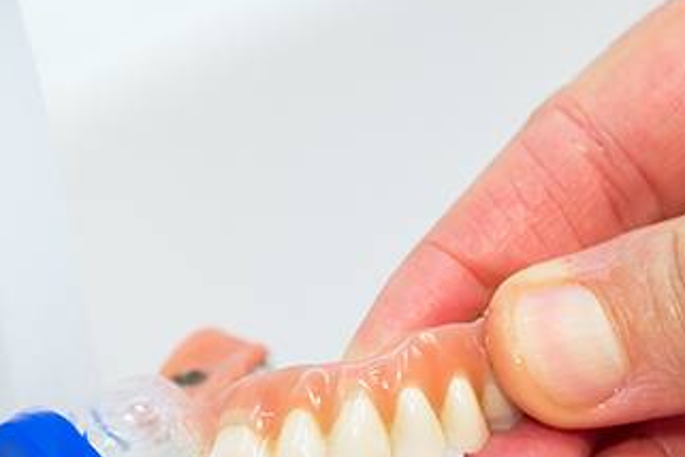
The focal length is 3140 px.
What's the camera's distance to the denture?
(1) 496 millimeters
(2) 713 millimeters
(1)
